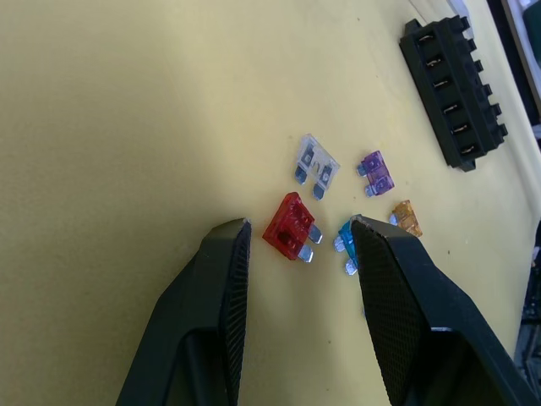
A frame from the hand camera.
The picture puts the red fuse seen at (291, 227) at a depth of 106 millimeters.
The picture puts the blue fuse seen at (346, 241) at a depth of 125 millimeters.
The picture puts the fuse box seen at (453, 91) at a depth of 214 millimeters.
